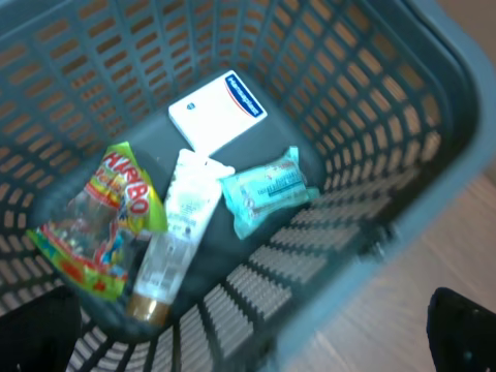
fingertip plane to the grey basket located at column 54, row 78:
21.8 cm
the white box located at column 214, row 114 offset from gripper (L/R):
4.7 cm to the left
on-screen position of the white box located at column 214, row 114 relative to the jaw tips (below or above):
above
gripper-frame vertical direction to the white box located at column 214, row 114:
down
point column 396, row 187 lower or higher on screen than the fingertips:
higher
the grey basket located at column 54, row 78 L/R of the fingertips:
left
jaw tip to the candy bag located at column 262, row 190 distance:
33.2 cm
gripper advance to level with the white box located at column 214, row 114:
38.3 cm
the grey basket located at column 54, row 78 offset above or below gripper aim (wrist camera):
3.2 cm up
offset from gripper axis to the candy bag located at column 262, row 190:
1.7 cm to the right; 11.9 cm down
